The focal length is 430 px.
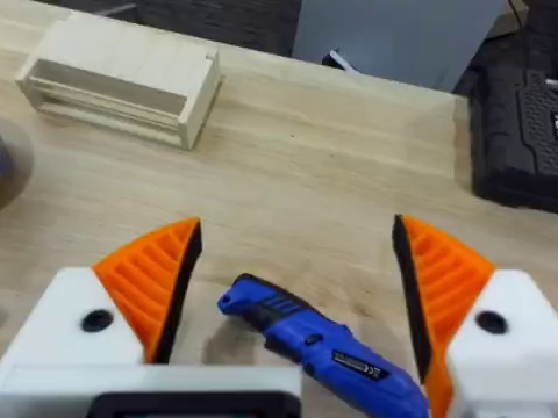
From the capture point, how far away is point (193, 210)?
0.452 meters

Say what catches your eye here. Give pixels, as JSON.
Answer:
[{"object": "screwdriver", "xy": [314, 346]}]

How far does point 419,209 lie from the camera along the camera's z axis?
1.564 feet

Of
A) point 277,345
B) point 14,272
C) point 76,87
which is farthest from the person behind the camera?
point 76,87

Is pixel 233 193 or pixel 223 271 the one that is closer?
pixel 223 271

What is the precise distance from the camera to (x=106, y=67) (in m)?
0.458

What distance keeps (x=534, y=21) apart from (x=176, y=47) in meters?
2.058

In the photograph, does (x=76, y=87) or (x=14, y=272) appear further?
(x=76, y=87)

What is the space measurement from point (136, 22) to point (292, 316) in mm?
1712

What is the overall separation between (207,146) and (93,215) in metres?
0.142

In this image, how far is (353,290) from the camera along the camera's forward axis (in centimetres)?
43.1

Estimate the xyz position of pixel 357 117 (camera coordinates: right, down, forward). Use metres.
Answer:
(0.097, -0.114, 0.525)

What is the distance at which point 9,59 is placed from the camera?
516 mm

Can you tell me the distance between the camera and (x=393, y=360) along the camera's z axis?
1.329ft

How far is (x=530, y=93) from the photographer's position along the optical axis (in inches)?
19.07

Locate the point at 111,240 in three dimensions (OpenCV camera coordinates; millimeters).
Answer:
(-168, 32, 430)

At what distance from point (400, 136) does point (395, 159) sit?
36mm

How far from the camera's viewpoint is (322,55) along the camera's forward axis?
1.629 metres
